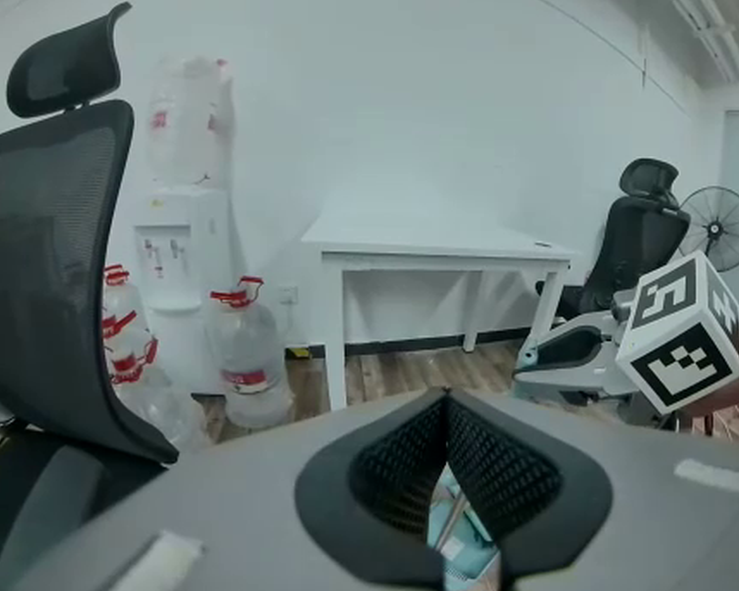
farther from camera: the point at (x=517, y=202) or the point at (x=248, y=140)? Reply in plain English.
Probably the point at (x=517, y=202).
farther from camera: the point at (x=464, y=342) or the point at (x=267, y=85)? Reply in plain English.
Probably the point at (x=464, y=342).
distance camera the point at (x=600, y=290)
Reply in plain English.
It's 0.830 m away.
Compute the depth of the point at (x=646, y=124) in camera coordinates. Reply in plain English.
About 0.917 m.
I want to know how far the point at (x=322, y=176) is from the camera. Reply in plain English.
The depth is 1.054 m.
